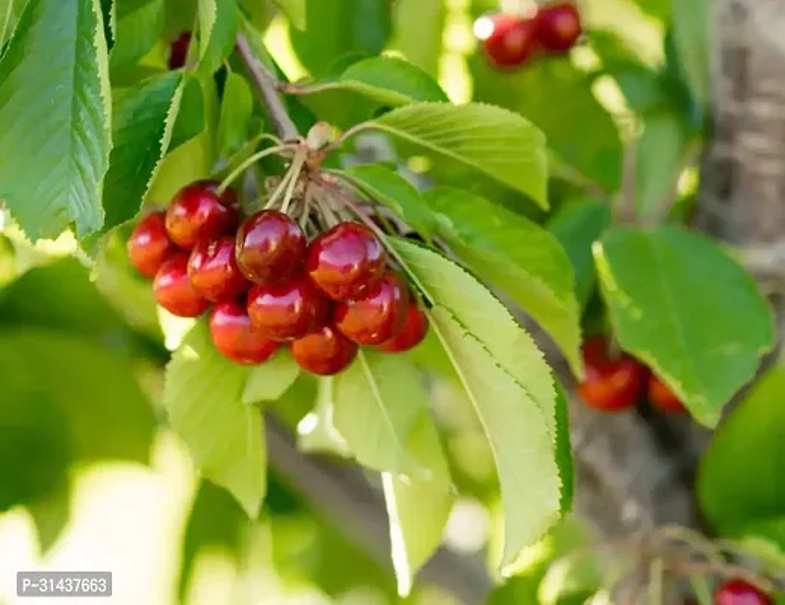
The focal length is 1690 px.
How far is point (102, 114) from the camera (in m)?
0.423
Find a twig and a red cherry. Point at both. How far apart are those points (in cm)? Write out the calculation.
Twig: pixel (268, 91), depth: about 48.1 cm
Red cherry: pixel (288, 309), depth: about 44.2 cm
Difference across the image: about 6.2 cm
Depth difference = 48.1 - 44.2 = 3.9 cm
Total distance = sqrt(difference across the image^2 + depth difference^2) = sqrt(6.2^2 + 3.9^2) = 7.3 cm
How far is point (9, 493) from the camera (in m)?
0.713
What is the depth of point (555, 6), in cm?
75.1
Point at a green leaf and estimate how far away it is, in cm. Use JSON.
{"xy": [496, 390], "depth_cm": 44.3}
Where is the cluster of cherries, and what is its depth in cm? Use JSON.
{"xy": [274, 282], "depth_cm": 44.6}
